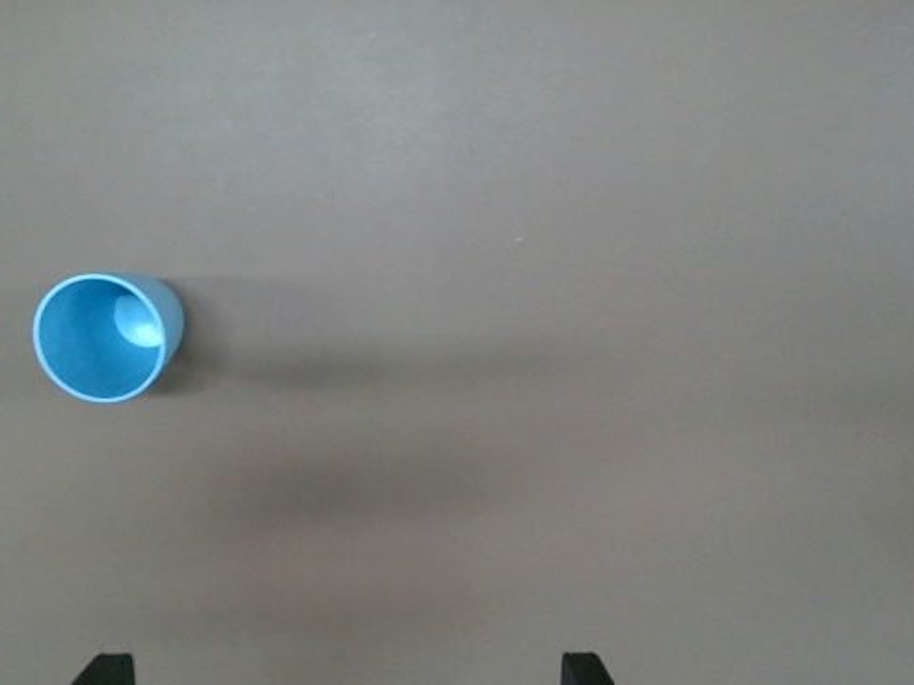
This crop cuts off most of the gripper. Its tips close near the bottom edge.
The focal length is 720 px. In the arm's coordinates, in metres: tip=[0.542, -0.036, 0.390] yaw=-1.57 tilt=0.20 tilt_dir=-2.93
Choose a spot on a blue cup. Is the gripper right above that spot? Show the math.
Blue cup: pixel (107, 326)
Where the gripper would land: (359, 342)
Error right in the image ≈ -0.174 m
Error up in the image ≈ 0.017 m
Image right, in the arm's axes = (cos(yaw), sin(yaw)) = (cos(-1.57), sin(-1.57)) = (0.001, -1.000)
Image up, in the arm's axes = (-sin(yaw), cos(yaw)) = (1.000, 0.001)
Move = error right × image right + error up × image up = -0.174 × (0.001, -1.000) + 0.017 × (1.000, 0.001) = (0.017, 0.174) m
Target = tip + move = (0.542, -0.036) + (0.017, 0.174) = (0.559, 0.138) m
Length of the move = √(0.017² + 0.174²) = 0.175 m
Lined up (within 0.02 m)? 0.175 ≥ 0.02, so no
